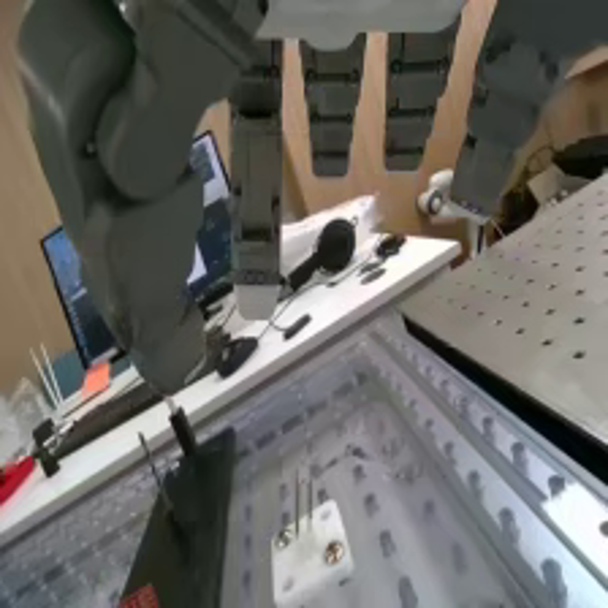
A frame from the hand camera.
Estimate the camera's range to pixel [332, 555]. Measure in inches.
It's roughly 7.0 in from the lens.
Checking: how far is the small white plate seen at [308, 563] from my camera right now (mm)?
Close to 183 mm.
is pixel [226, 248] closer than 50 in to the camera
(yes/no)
yes
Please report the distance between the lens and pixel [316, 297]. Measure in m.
The camera is 0.898 m from pixel [316, 297].
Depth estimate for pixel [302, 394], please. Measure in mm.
Maybe 354 mm.
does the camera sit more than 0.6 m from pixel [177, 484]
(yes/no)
no
